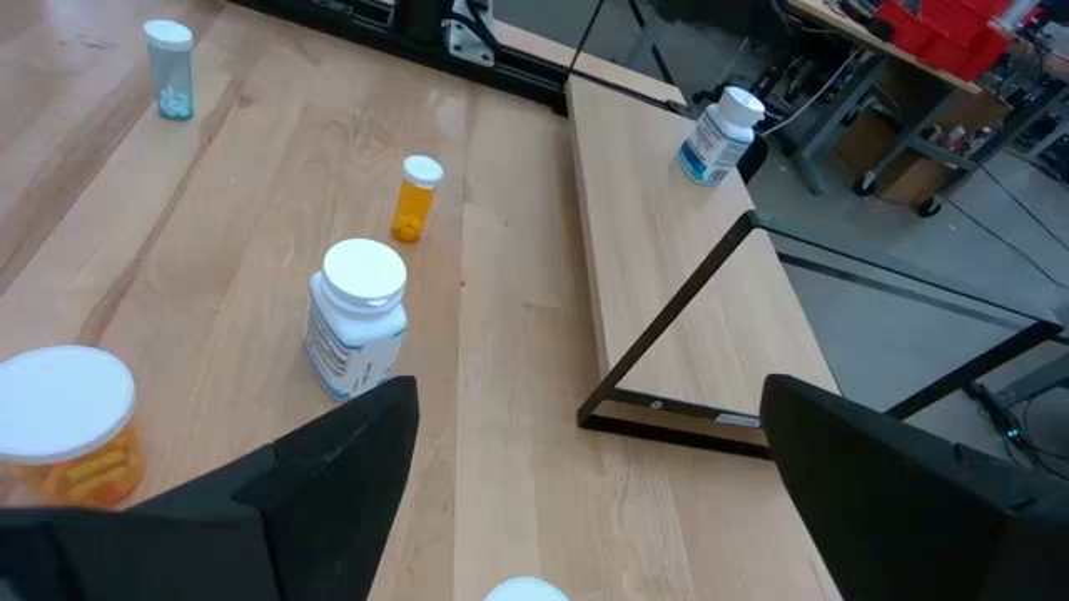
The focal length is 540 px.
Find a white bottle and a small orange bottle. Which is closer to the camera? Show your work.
White bottle: pixel (358, 319), depth ~ 25.5 cm
Small orange bottle: pixel (425, 172), depth ~ 35.4 cm
Compare the depths: 25.5 < 35.4
Answer: white bottle
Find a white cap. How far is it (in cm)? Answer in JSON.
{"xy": [64, 383], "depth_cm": 19.2}
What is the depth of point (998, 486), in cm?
6.1
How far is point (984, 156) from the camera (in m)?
3.08
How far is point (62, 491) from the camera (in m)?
0.21
